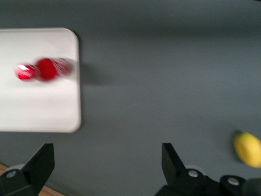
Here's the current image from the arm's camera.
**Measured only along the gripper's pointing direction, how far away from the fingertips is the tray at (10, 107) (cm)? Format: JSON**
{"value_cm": 32.8}

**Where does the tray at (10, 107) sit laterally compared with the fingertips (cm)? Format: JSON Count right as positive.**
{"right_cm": -27.8}

